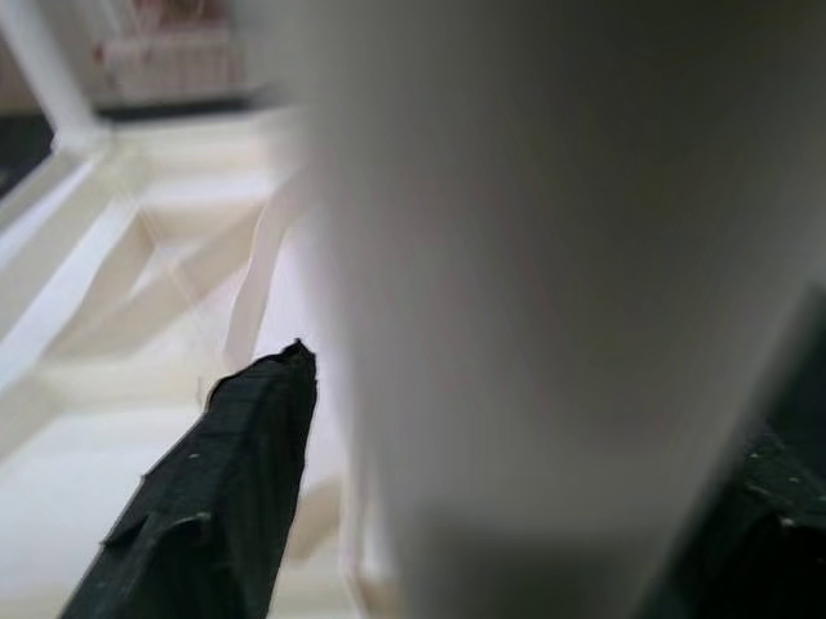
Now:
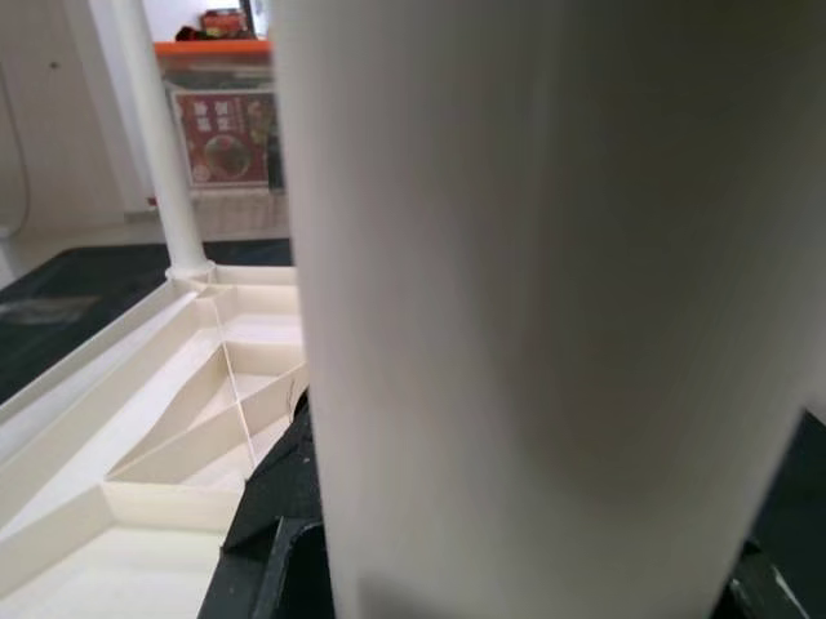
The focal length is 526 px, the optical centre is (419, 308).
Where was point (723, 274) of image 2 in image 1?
out of view
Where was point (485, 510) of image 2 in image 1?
out of view
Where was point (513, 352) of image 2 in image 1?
out of view
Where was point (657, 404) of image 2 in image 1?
out of view
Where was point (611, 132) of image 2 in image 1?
out of view
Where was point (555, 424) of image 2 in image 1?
out of view
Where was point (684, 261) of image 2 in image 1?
out of view
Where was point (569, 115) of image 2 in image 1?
out of view
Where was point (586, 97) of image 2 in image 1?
out of view
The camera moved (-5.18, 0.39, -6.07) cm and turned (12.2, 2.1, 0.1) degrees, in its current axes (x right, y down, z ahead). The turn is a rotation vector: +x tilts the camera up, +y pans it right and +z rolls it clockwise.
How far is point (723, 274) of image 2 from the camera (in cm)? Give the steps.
Same point in image 1: out of view, so can't triangulate
Depth by eye ≈ 4.9 cm
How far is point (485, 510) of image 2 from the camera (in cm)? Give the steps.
Same point in image 1: out of view, so can't triangulate
Depth by eye ≈ 6.3 cm
